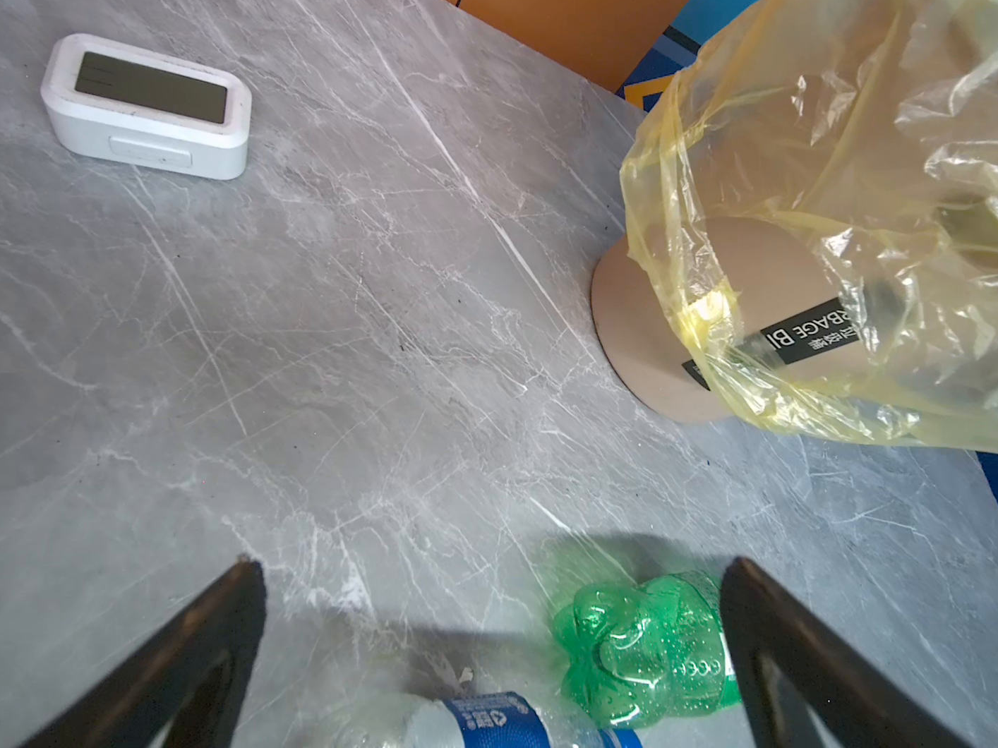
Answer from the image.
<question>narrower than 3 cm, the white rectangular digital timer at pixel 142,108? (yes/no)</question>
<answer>no</answer>
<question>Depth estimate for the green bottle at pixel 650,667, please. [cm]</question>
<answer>22.2 cm</answer>
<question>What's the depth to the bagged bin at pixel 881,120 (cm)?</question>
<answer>17.6 cm</answer>
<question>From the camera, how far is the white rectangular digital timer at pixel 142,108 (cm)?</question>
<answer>24.5 cm</answer>
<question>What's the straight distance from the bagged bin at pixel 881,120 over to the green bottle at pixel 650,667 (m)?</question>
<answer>0.237 m</answer>
